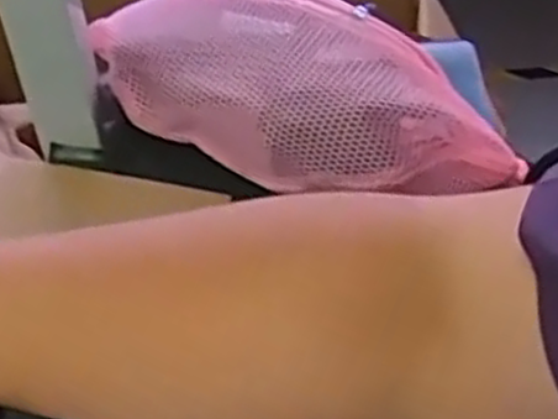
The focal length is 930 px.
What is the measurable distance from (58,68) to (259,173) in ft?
0.454

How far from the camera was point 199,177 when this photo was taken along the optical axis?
24.02 inches

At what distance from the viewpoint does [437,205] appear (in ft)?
1.184

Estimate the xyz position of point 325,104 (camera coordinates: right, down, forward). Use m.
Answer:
(0.027, -0.062, 0.551)

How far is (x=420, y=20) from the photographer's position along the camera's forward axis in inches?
46.52

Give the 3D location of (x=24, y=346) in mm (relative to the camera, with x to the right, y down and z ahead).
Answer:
(-95, 51, 343)

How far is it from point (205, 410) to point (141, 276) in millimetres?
58

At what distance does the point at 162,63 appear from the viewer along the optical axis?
1.958ft

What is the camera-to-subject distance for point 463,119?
0.550 m

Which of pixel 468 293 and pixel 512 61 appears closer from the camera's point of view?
pixel 468 293

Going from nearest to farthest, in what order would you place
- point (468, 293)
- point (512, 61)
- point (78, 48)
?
1. point (468, 293)
2. point (78, 48)
3. point (512, 61)

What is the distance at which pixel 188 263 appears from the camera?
0.348 m

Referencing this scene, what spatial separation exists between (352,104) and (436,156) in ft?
0.195

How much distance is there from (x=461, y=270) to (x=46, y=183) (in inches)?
13.10

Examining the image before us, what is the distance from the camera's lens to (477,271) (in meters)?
0.343

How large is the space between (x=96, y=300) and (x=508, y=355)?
152mm

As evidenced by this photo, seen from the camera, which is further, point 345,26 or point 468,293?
point 345,26

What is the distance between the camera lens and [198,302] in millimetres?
340

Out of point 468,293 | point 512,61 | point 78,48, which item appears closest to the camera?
point 468,293

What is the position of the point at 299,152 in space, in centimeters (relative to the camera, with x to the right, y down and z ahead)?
(1.2, -3.3, 54.7)

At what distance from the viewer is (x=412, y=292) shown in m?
0.342

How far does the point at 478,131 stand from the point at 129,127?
0.229 m

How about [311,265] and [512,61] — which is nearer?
[311,265]
